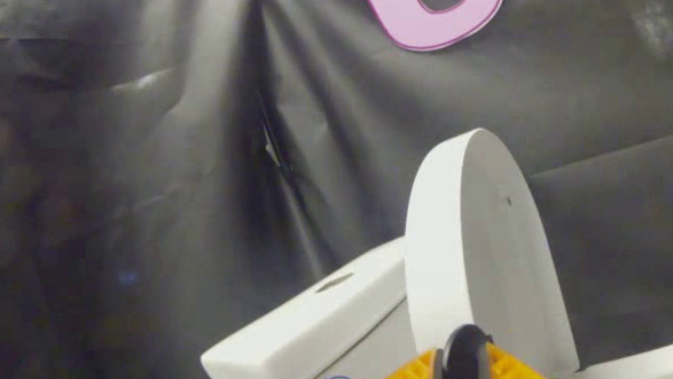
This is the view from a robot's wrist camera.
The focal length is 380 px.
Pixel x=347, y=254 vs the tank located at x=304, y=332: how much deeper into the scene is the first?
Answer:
0.49 m
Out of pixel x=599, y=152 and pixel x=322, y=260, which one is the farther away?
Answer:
Pixel x=322, y=260
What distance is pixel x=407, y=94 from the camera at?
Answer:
0.75 m
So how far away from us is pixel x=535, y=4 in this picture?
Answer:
0.54 m
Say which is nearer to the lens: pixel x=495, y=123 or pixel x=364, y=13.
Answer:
Pixel x=495, y=123
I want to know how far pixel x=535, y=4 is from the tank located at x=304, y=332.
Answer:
0.70 m
